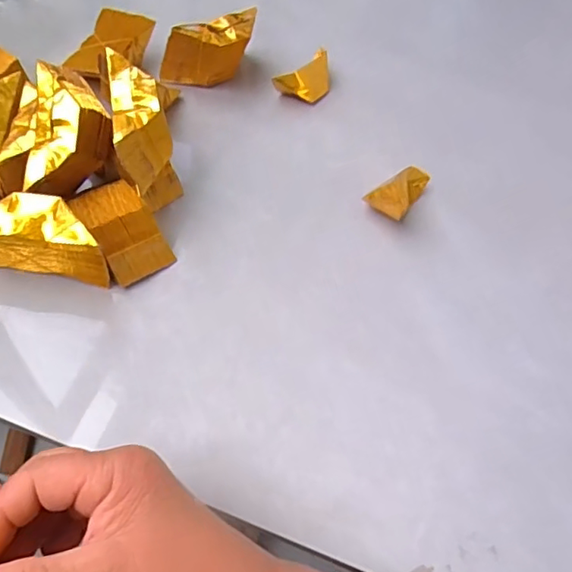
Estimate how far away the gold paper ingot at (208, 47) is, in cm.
49.1
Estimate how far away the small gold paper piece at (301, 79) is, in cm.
49.8
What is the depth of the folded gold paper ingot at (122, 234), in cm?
38.7
